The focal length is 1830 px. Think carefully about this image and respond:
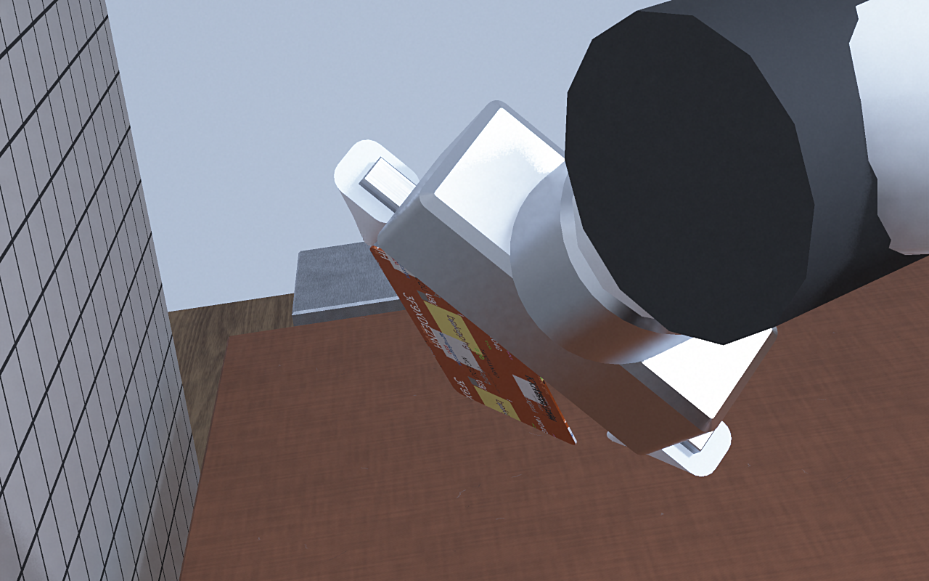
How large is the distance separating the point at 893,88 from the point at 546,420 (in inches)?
11.57

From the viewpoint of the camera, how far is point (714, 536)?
1.044m

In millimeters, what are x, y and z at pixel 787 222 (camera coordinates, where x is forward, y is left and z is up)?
(334, -59, 12)

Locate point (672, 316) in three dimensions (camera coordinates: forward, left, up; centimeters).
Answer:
(36.7, -4.2, -0.5)

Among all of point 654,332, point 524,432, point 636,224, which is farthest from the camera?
point 524,432

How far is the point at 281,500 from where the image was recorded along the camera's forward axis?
3.853 ft

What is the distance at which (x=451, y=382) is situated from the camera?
63.7 cm

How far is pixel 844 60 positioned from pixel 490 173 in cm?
15.4

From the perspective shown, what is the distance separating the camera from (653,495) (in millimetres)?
1105

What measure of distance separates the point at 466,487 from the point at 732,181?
82.5 cm

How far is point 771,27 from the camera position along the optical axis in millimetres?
338

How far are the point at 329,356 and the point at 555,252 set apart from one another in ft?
3.243

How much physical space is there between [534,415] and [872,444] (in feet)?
1.866

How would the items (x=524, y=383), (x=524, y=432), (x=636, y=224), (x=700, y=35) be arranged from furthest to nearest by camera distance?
(x=524, y=432) → (x=524, y=383) → (x=636, y=224) → (x=700, y=35)

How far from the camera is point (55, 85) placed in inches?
46.24

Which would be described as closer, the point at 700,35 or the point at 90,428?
the point at 700,35

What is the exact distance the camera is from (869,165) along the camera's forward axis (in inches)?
13.24

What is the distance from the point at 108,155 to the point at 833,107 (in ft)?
3.457

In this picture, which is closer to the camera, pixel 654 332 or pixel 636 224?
pixel 636 224

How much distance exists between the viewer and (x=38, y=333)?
102.3 centimetres

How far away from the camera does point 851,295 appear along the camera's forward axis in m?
1.386

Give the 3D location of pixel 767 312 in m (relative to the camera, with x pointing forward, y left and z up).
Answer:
(0.345, -0.057, -0.004)

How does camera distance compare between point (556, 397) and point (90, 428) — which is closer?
point (90, 428)
